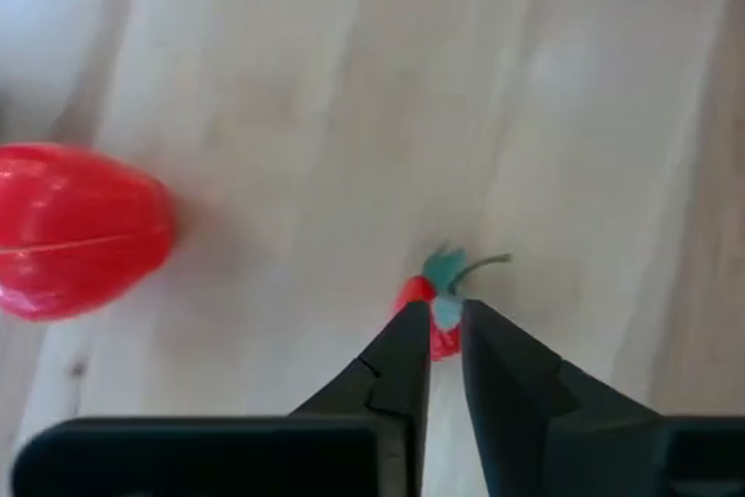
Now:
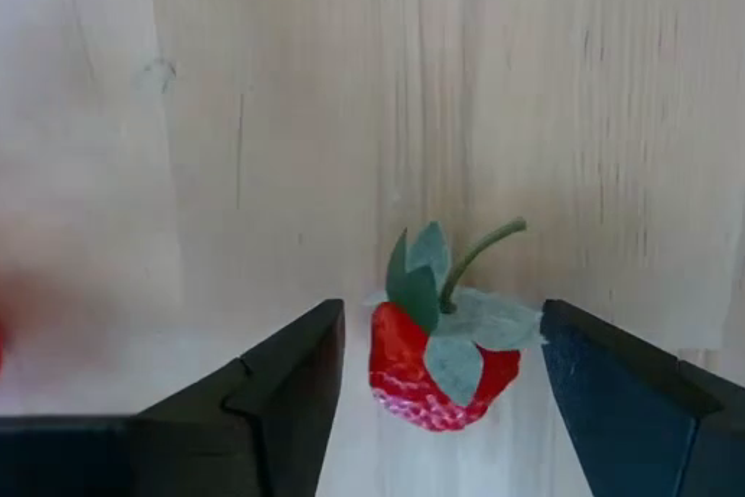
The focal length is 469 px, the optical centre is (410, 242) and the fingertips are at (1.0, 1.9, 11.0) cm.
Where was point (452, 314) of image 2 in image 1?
[453, 294]
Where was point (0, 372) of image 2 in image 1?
[168, 255]
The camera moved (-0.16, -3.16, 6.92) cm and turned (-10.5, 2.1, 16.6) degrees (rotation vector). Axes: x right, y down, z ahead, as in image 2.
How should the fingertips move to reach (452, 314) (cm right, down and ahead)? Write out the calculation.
Same point in image 1: (453, 294)
Lens distortion: small
With the camera's turn undone = (453, 294) rotated by (10.5, -2.1, -16.6) degrees = (436, 197)
Parallax in y = 197 - 314 = -117 px
Pixels from centre = 197 - 242 = -45 px
Depth = (focal length * move down - pixels from centre * move ahead) / parallax = (469 * (-3.16) - (-45) * 6.92) / (-117) = (-1482.04 - (-311.4)) / (-117) = -1170.64 / (-117) = 10.0 cm
Right of the camera = (x - centre x) * depth / focal length = (452 - 410) * 10.0 / 469 = 0.9 cm
Down from the camera = (y - centre y) * depth / focal length = (314 - 242) * 10.0 / 469 = 1.5 cm
Offset = (right, down, depth) - fingertips = (0.9, 1.5, 10.0) - (1.0, 1.9, 11.0) = (-0.1, -0.4, -1.0) cm
Would the fingertips close on that exact spot? yes
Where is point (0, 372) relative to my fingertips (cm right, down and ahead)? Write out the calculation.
Same point in image 1: (168, 255)
Lens distortion: small
With the camera's turn undone = (168, 255) rotated by (10.5, -2.1, -16.6) degrees = (148, 242)
Parallax in x = 148 - 0 = 148 px
Pixels from centre = 148 - 410 = -262 px
Depth = (focal length * move right - pixels from centre * move ahead) / parallax = (469 * (-0.16) - (-262) * 6.92) / 148 = (-75.04 - (-1813.04)) / 148 = 1738 / 148 = 11.7 cm
Right of the camera ~ -10.4 cm
Down from the camera ~ 3.3 cm
Offset = (right, down, depth) - fingertips = (-10.4, 3.3, 11.7) - (1.0, 1.9, 11.0) = (-11.4, 1.4, 0.7) cm
Would the fingertips close on that exact spot? no
